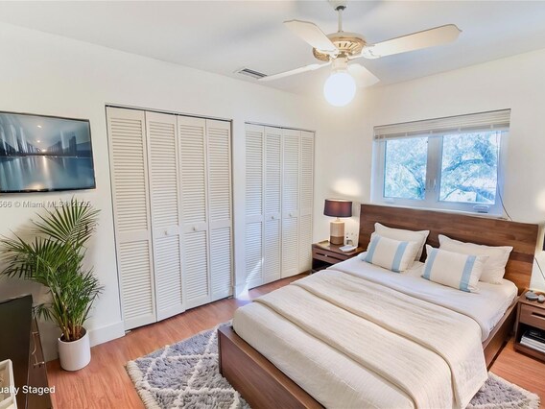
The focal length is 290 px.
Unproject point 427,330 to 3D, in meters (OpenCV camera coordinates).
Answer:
(0.94, 0.76, 1.73)

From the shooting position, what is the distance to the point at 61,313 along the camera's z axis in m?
2.10

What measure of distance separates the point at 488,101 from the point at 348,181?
1.66m

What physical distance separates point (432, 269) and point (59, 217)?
3.03 metres

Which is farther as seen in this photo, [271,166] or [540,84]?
[271,166]

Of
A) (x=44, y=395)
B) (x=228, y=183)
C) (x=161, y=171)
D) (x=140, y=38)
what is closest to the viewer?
(x=44, y=395)

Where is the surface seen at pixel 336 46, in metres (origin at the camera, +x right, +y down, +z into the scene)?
(0.35, -0.87, 1.58)

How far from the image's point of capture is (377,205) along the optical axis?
11.2 ft

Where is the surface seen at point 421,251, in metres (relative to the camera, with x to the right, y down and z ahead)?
(1.56, 0.49, 2.99)

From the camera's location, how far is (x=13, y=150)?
1.96 m

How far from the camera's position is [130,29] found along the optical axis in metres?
1.99

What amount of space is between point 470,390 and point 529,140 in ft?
6.90

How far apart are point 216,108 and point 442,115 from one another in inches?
91.4

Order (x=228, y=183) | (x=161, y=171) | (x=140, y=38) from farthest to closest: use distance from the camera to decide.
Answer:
1. (x=228, y=183)
2. (x=161, y=171)
3. (x=140, y=38)

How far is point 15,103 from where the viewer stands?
1.98m

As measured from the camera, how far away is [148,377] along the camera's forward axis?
2106 mm

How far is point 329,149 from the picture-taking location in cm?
398

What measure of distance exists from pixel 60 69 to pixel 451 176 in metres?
3.62

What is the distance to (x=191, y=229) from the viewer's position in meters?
2.96

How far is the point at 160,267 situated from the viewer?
2797 mm

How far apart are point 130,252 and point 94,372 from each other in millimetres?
936

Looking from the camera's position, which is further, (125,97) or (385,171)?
(385,171)

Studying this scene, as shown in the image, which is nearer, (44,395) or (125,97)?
(44,395)
